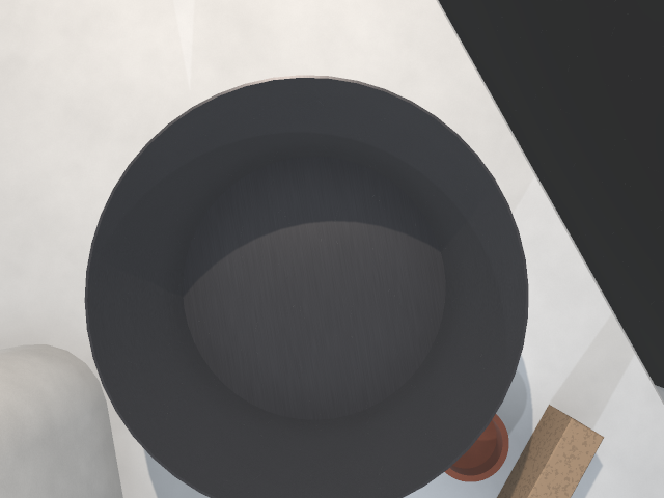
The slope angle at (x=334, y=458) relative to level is 82 degrees.
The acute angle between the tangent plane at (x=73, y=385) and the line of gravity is 0 degrees.
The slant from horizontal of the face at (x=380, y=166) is 79 degrees.
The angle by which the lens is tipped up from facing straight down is 2 degrees.
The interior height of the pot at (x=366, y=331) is 12.3 cm.
